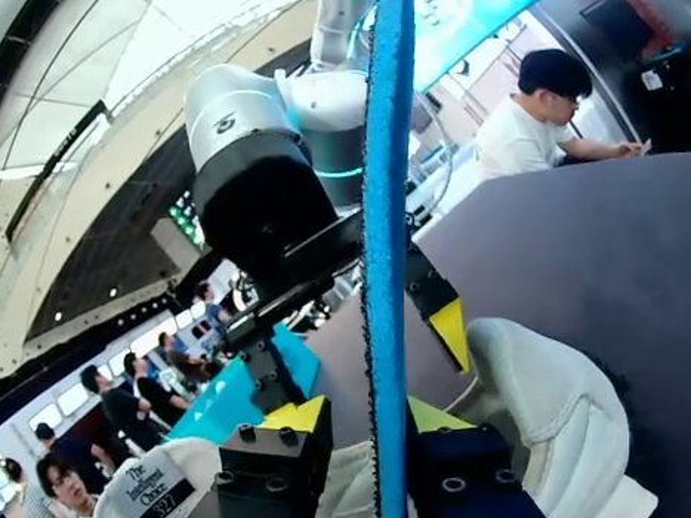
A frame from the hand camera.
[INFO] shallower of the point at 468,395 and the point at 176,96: the point at 468,395
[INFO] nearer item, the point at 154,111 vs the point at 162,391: the point at 162,391
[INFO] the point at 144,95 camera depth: 4.03 m
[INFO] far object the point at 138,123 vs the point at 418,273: the point at 138,123
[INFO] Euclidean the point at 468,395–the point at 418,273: 0.07 m
